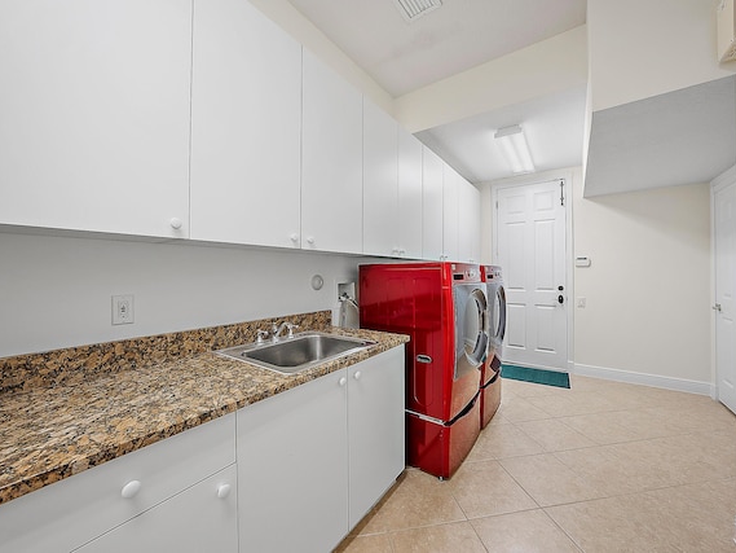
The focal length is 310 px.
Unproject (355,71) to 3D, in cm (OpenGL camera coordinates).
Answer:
(-11, 161, -241)

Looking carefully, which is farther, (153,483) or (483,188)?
(483,188)

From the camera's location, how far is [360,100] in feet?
5.97

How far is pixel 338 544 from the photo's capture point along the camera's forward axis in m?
1.35

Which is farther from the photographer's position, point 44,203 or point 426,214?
point 426,214

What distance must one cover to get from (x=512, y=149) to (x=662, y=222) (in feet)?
6.02

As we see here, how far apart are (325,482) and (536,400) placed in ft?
8.61

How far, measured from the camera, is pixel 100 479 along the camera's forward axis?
2.07 ft

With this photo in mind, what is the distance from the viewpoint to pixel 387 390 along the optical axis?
164 centimetres

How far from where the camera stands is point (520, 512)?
1.64 m

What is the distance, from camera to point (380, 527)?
59.1 inches

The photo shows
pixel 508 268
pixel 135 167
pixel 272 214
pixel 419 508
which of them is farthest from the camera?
pixel 508 268

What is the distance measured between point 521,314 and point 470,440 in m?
2.59

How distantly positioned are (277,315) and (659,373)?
13.6ft

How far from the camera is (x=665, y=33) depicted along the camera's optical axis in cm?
157

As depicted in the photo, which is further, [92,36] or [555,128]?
[555,128]

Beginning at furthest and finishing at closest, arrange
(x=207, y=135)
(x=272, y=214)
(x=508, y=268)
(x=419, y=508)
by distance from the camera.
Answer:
(x=508, y=268)
(x=419, y=508)
(x=272, y=214)
(x=207, y=135)

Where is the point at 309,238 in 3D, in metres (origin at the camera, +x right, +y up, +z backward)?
(-0.29, 0.18, -1.49)

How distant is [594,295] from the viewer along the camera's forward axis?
150 inches

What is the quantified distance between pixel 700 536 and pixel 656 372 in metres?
2.53

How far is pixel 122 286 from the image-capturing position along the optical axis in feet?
3.85

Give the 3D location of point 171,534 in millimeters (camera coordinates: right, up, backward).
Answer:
(-494, -645, -749)

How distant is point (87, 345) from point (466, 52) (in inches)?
114
